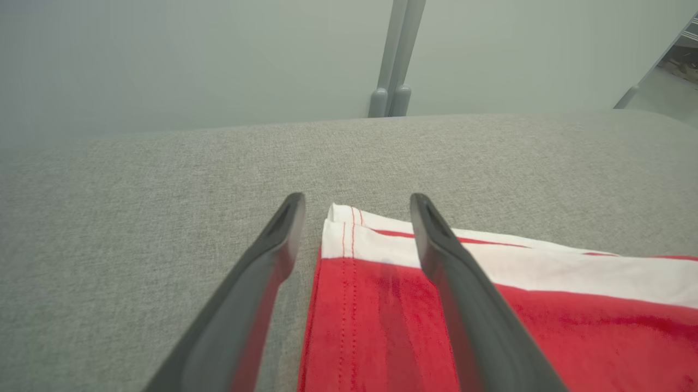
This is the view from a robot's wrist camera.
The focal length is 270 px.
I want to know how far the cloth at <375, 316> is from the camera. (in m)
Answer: The camera is 0.119 m from the cloth at <375, 316>.
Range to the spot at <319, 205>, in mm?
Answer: I'd say 171 mm.
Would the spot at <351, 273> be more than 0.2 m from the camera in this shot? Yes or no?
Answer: No
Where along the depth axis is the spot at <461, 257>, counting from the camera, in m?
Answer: That's 0.074 m.
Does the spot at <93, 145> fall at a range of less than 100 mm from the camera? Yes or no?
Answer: No
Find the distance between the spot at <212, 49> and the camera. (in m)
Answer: About 0.426 m.
